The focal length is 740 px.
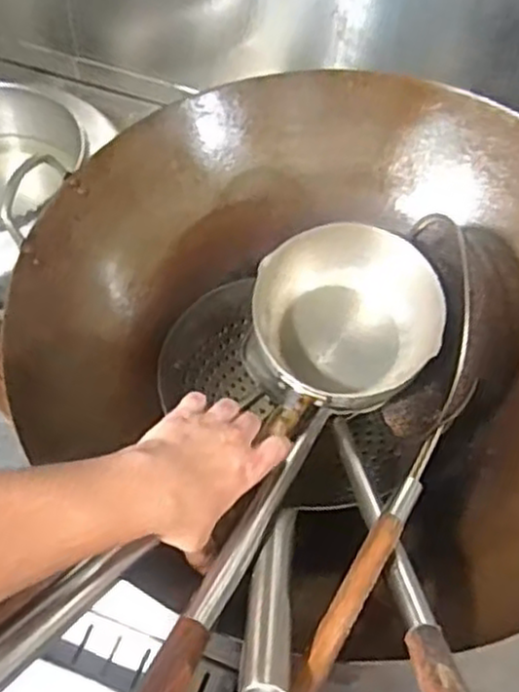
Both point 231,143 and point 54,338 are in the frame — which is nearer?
point 54,338

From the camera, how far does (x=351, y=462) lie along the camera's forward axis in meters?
0.648

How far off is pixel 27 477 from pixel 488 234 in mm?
581

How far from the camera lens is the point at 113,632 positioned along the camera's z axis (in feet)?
2.284

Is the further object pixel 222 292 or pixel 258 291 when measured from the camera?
pixel 222 292

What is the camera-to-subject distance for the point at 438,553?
2.097 ft

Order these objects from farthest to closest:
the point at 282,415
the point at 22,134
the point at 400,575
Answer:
the point at 22,134 > the point at 282,415 > the point at 400,575

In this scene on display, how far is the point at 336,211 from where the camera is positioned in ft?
2.742

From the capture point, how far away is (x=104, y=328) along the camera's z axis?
725 millimetres

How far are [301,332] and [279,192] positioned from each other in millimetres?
161

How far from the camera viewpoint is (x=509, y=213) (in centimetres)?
78.8

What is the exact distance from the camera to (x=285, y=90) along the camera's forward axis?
802 mm

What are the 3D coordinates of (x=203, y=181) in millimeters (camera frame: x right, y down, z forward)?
(-61, -178, 818)

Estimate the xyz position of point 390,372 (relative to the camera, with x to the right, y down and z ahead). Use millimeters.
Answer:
(133, 27, 749)

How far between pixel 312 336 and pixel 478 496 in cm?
23.0

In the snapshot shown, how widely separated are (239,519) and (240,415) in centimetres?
8.1

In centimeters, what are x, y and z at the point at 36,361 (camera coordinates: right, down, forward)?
(-19.5, 1.3, 64.7)

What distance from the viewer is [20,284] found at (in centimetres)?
65.2

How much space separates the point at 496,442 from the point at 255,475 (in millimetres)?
302

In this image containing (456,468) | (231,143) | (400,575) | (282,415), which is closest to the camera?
(400,575)

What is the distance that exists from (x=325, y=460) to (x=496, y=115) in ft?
1.319

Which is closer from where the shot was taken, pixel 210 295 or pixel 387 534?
pixel 387 534

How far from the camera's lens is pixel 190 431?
1.695ft
